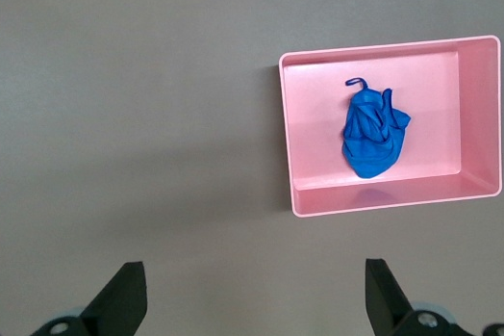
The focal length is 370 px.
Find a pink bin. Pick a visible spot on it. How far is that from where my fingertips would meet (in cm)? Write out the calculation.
Where the fingertips would meet: at (255, 267), depth: about 16.4 cm
Pink bin: at (443, 81), depth: about 63.0 cm
Forward = object depth - fingertip depth = 63.0 - 16.4 = 46.6 cm
Right of the fingertips: about 28.9 cm
Down from the fingertips: about -14.5 cm
Straight-line distance = sqrt(forward^2 + right^2 + down^2) = sqrt(46.6^2 + 28.9^2 + (-14.5)^2) = 56.7 cm
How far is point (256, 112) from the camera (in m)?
0.627
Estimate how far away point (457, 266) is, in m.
0.682
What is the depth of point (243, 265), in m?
0.666
